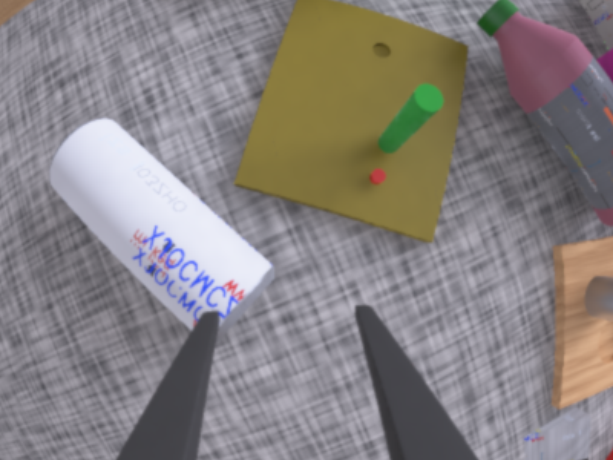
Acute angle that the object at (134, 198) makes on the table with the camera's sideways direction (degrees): 42°
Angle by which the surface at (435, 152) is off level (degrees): 0°
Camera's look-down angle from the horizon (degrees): 86°
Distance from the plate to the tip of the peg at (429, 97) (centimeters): 7cm
